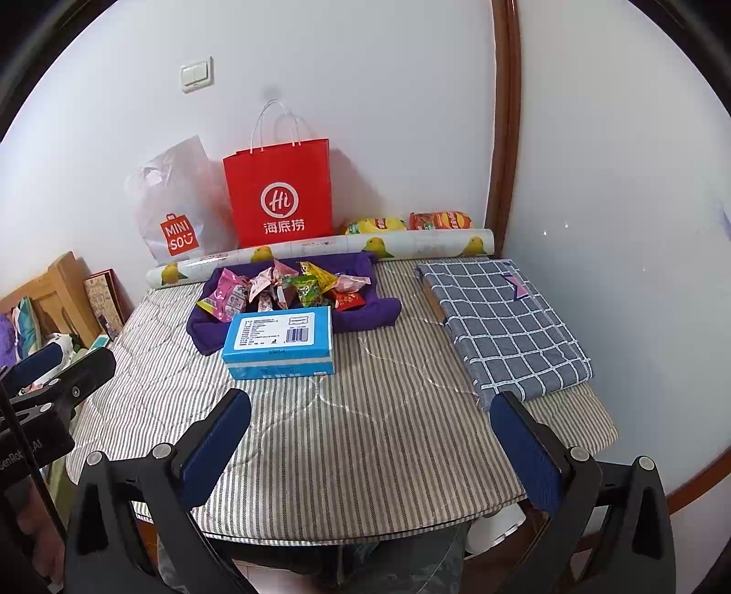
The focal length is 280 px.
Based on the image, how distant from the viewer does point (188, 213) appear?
1.617 feet

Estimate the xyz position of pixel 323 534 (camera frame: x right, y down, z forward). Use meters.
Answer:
(-0.049, 0.230, 0.219)

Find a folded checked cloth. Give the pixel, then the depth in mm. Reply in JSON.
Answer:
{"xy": [502, 324], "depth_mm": 431}

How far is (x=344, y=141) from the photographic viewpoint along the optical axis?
0.60 metres

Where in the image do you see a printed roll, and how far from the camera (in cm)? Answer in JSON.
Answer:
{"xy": [320, 249], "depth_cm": 58.5}

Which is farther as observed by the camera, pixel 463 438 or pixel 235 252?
pixel 235 252

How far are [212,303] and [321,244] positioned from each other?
0.26 meters

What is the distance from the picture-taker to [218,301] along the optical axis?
0.45 meters

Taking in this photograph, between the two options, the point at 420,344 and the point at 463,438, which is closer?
the point at 463,438

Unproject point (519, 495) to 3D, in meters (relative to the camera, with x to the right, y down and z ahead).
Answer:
(0.172, 0.214, 0.240)

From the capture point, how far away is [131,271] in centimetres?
67.1

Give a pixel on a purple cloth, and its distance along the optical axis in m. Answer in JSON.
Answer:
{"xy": [365, 315], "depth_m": 0.441}

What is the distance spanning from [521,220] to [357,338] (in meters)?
0.57

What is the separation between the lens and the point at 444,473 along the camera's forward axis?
275mm

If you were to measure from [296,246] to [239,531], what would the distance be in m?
0.53

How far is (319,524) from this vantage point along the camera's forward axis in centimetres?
22.7

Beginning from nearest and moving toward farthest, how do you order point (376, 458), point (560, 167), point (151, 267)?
point (376, 458), point (560, 167), point (151, 267)

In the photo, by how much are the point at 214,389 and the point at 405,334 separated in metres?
0.31

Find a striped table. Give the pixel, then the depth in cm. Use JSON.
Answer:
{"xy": [388, 434], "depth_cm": 31.8}

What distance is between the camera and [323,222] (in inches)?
23.64

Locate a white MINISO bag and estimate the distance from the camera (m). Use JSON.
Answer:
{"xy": [176, 205], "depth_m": 0.474}

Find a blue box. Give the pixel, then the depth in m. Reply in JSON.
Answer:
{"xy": [279, 342], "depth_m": 0.357}

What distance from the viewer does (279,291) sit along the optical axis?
480 mm
